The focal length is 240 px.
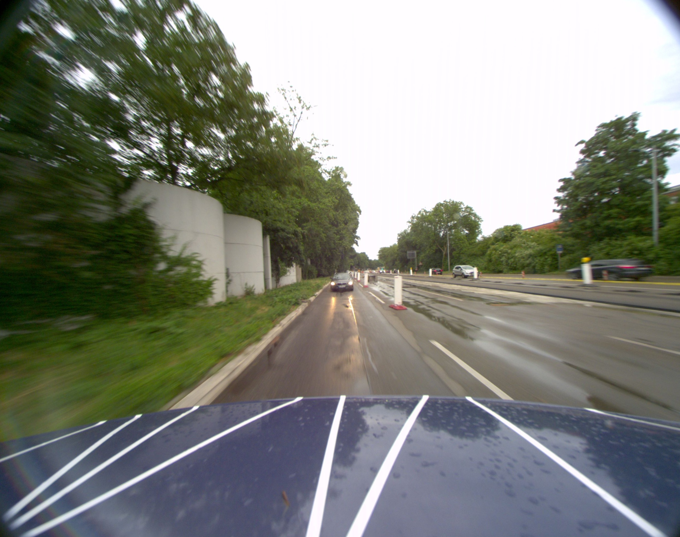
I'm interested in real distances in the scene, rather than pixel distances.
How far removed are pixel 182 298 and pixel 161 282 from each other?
803 mm

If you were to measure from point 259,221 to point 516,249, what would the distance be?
36929mm

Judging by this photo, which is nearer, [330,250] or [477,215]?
[330,250]

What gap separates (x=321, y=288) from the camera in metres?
20.4

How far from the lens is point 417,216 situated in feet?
194

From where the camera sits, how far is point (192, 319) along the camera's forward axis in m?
7.34

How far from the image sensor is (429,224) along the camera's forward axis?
203 ft

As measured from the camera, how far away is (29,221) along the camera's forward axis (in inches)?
247

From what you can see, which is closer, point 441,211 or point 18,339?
point 18,339

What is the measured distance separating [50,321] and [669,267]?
32929 millimetres

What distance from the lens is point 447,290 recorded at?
1650 cm

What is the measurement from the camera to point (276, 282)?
2152cm

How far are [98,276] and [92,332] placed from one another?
1.78 metres

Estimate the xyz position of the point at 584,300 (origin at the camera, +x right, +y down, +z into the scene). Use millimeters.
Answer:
(9506, 1266, 9334)

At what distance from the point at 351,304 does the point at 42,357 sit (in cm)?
917

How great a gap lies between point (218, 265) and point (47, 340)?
5.03 meters

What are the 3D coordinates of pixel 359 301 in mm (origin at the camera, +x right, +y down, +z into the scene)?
(994, 1683, 12529)

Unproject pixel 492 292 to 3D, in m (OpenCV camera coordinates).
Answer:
(8.63, 1.39, 13.69)

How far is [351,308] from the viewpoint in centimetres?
1034

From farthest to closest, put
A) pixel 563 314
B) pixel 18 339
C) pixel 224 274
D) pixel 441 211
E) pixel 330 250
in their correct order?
pixel 441 211
pixel 330 250
pixel 224 274
pixel 563 314
pixel 18 339

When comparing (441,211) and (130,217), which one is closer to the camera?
(130,217)

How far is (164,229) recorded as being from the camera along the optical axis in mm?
8072

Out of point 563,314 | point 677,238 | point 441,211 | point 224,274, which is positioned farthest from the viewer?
point 441,211
